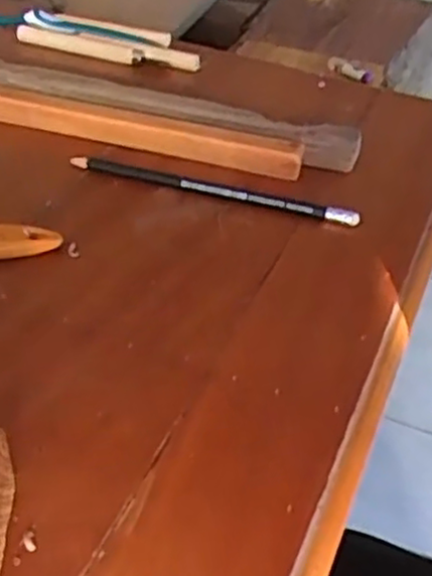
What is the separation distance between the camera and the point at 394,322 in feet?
1.208

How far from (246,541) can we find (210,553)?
15 mm

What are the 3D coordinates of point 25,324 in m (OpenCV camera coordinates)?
(-0.093, 0.018, 0.340)

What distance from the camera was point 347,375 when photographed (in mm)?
334

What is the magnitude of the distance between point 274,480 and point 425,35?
1.215 m

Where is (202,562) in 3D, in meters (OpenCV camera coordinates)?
(-0.005, 0.100, 0.253)

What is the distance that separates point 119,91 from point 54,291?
0.579 feet

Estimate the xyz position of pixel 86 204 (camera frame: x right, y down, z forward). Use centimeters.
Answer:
(-7.8, -4.9, 42.3)

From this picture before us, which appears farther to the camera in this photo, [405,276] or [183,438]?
[405,276]

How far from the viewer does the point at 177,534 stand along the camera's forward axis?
26.0 centimetres

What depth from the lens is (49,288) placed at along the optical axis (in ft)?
1.186

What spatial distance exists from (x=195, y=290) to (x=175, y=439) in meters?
0.099

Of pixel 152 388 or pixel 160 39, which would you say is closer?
pixel 152 388

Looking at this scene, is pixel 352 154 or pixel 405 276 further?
pixel 352 154

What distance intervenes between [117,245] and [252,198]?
0.284 ft

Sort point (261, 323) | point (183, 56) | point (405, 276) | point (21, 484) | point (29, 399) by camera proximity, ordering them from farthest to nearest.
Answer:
point (183, 56) → point (405, 276) → point (261, 323) → point (29, 399) → point (21, 484)

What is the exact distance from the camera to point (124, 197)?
0.430 meters

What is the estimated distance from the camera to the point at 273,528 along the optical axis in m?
0.269

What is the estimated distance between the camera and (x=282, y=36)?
1.254m

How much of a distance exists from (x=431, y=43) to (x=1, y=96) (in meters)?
1.053

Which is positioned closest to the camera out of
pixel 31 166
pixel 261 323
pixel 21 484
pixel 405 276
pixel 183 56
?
pixel 21 484

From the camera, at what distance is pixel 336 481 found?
29.1 centimetres

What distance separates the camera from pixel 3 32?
600 mm
